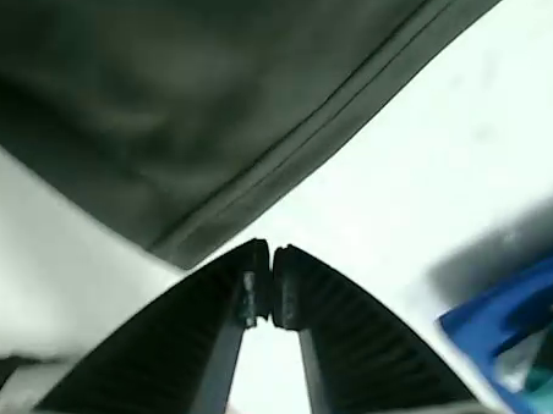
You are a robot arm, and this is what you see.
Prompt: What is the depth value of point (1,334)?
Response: 0.257 metres.

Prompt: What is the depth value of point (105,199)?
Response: 0.211 metres.

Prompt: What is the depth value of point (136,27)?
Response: 0.175 metres.

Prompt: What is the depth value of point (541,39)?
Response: 0.166 metres.

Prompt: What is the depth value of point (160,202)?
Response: 0.211 metres.

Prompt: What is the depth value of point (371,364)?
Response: 0.095 metres.

